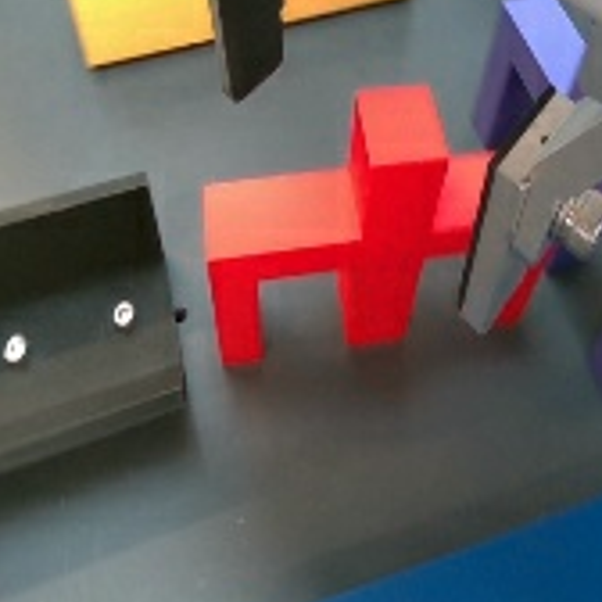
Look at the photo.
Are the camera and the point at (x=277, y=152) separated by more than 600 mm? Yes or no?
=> no
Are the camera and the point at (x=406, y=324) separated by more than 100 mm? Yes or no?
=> yes
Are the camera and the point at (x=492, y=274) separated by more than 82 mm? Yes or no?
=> yes
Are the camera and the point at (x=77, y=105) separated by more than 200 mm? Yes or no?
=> yes
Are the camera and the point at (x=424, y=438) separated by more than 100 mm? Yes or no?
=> yes
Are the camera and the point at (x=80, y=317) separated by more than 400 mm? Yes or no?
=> no
